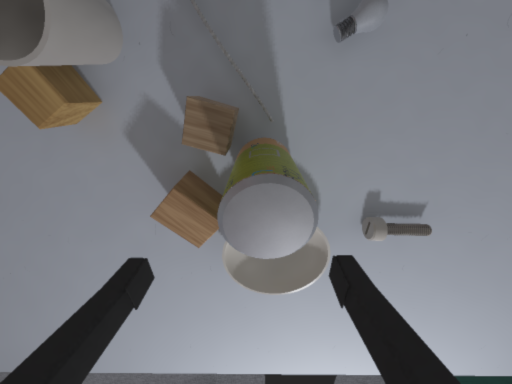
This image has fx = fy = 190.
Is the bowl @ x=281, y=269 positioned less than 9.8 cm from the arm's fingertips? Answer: no
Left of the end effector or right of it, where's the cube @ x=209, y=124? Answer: left
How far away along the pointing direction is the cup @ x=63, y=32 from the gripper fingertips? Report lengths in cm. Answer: 8.6 cm
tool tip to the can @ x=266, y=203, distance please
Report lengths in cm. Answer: 4.0 cm
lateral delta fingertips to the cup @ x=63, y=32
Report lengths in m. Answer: left: 0.113 m
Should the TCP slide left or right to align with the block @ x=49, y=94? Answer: left
